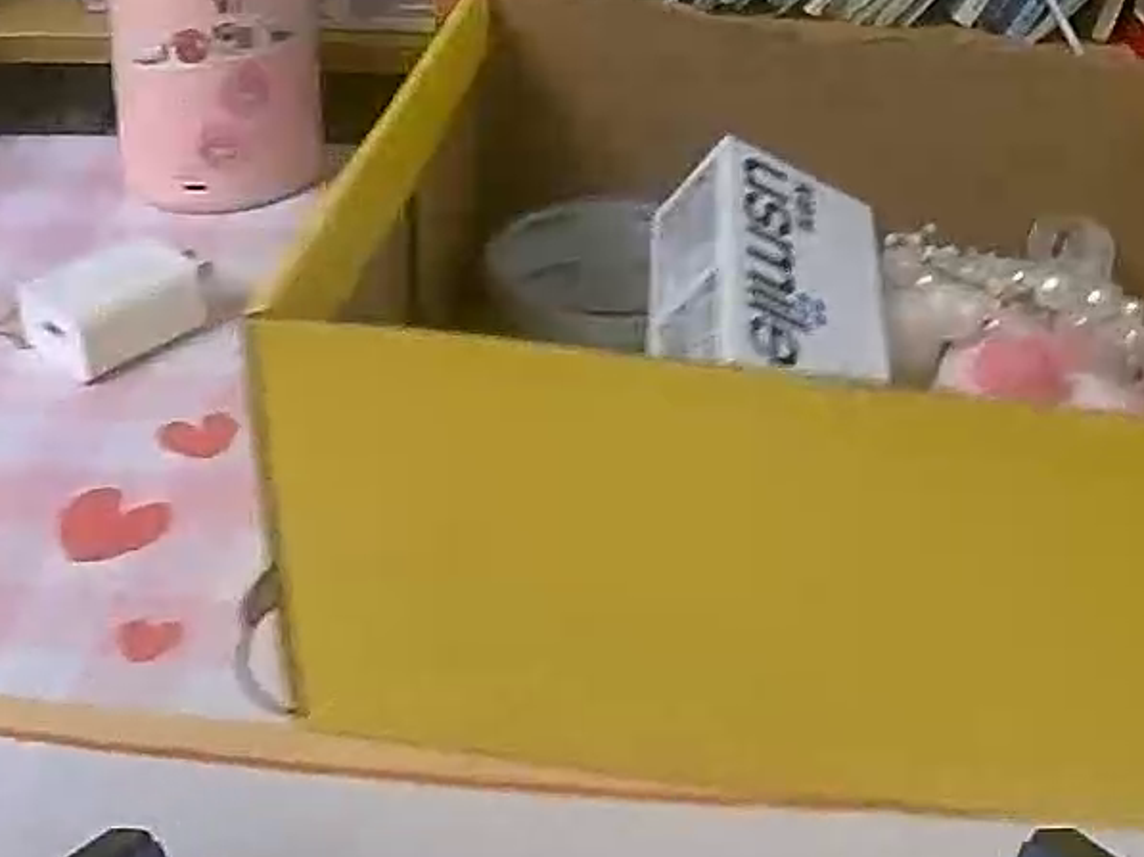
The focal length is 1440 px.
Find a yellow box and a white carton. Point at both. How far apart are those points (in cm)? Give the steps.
Yellow box: at (702, 576), depth ≈ 29.5 cm
White carton: at (765, 255), depth ≈ 37.5 cm
Offset in the image plane ≈ 8.4 cm
Depth offset = 37.5 − 29.5 = 8.0 cm
Distance = √(offset in the image plane² + depth offset²) = √(8.4² + 8.0²) = 11.6 cm
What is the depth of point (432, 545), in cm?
30.1
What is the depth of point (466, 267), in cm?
45.1
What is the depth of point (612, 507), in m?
0.29
